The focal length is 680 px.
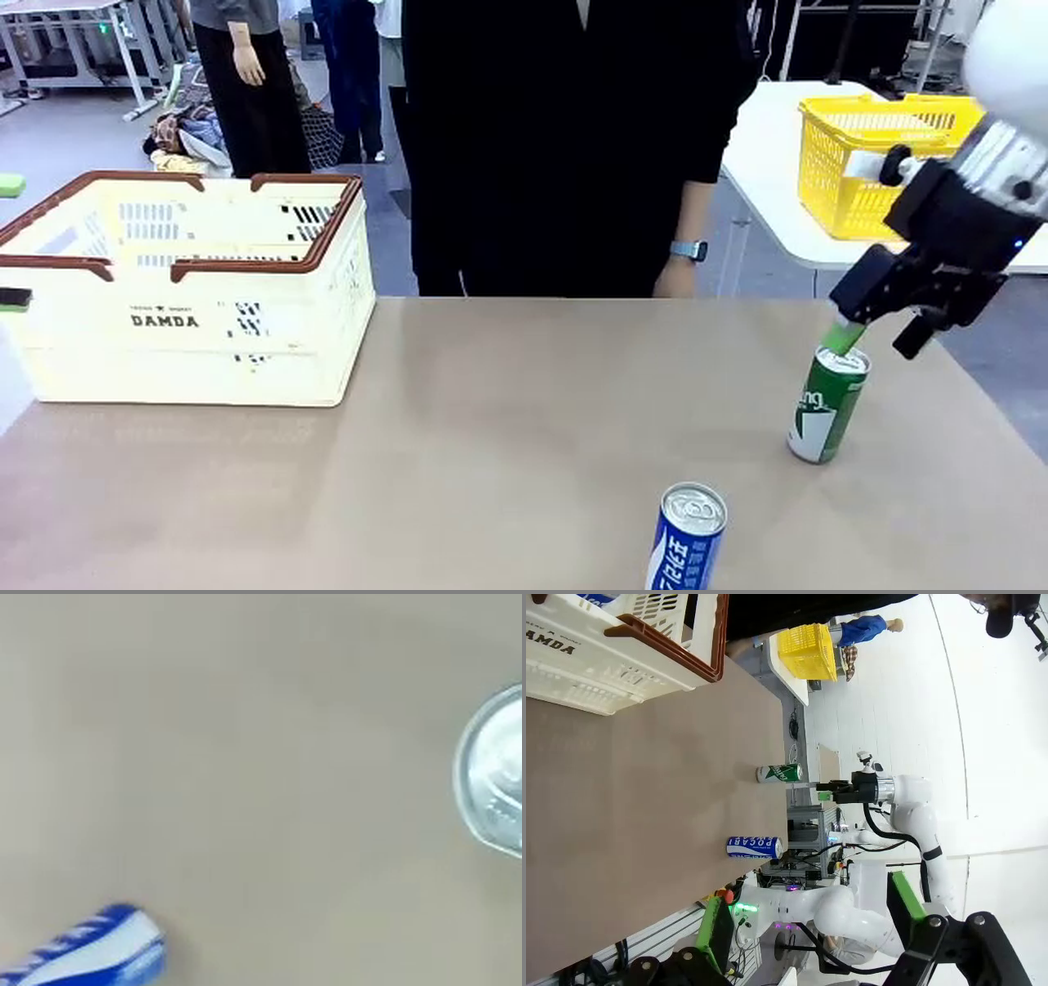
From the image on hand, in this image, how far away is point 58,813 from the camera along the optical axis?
416 mm

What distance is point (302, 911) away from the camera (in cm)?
36.1

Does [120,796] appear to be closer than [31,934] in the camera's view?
Yes

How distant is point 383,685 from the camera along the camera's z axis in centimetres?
31.7

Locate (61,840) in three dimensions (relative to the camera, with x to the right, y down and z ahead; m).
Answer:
(-0.127, 0.031, 0.420)

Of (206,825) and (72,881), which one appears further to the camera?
(72,881)

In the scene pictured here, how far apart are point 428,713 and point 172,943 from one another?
20.5 cm

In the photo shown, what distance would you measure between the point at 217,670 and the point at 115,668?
66mm

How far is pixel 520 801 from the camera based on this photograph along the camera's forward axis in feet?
0.577

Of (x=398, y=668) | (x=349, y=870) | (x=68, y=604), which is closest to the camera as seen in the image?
(x=398, y=668)

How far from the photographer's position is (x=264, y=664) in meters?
0.340

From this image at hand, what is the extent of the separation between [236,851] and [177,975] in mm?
95

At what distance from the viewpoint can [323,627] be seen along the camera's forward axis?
32.3 cm

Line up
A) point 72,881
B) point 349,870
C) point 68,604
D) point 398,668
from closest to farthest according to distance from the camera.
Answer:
point 398,668 < point 349,870 < point 68,604 < point 72,881

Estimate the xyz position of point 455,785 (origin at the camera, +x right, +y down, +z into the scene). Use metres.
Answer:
(0.091, -0.002, 0.313)

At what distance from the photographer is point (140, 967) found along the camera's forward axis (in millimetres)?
375

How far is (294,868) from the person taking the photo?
14.05 inches

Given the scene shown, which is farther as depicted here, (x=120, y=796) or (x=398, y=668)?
(x=120, y=796)

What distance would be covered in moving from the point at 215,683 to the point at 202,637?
0.98 inches

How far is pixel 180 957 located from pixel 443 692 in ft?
0.720

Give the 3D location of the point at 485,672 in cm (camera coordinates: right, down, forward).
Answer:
(10.1, -5.5, 29.6)

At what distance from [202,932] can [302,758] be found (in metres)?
0.122

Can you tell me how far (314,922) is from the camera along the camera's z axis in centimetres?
35.9
